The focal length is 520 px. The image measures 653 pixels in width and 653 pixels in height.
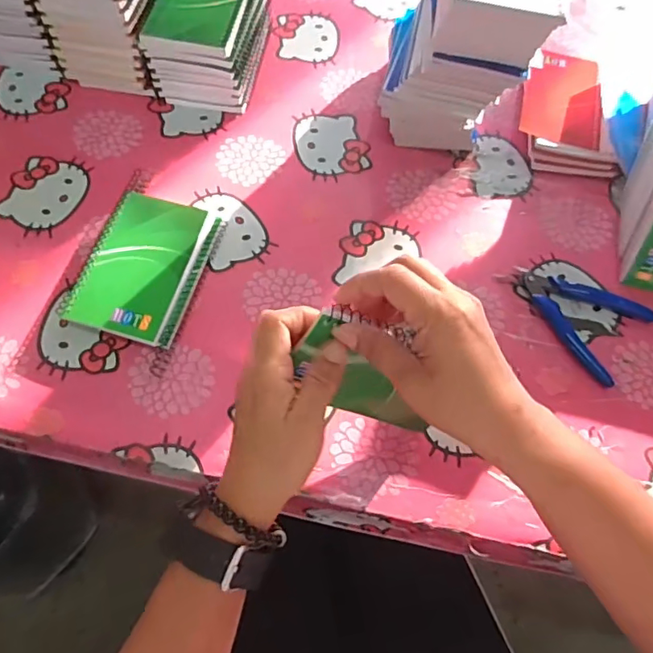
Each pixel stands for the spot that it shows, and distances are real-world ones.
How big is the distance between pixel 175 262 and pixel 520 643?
1119 millimetres

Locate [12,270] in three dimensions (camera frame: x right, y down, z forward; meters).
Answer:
(-0.276, -0.049, 0.458)

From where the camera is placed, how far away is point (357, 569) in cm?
50.0

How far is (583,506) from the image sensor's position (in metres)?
0.28

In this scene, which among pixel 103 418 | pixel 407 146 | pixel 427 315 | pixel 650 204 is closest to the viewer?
pixel 427 315

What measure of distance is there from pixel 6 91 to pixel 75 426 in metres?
0.38

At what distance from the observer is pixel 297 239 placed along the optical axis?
18.98 inches

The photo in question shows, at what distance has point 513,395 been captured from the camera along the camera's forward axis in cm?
27.3

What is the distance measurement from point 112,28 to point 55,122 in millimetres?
112

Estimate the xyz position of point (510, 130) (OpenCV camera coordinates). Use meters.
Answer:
(0.189, -0.201, 0.544)

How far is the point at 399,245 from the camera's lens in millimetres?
487

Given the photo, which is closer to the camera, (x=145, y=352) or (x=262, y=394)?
(x=262, y=394)

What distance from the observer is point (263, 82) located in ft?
1.86

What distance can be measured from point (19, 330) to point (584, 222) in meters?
0.52

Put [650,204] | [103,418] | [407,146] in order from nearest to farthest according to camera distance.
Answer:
[103,418], [650,204], [407,146]

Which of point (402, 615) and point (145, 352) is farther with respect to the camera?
point (402, 615)

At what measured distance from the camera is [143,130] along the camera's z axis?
0.53 m

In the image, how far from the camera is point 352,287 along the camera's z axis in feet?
0.98

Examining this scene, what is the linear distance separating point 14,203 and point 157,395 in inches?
9.40

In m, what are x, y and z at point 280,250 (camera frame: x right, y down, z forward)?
(-0.042, -0.069, 0.478)

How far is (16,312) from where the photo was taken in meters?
0.44

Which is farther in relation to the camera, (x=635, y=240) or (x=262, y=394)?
(x=635, y=240)

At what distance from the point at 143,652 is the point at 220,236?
32.1cm
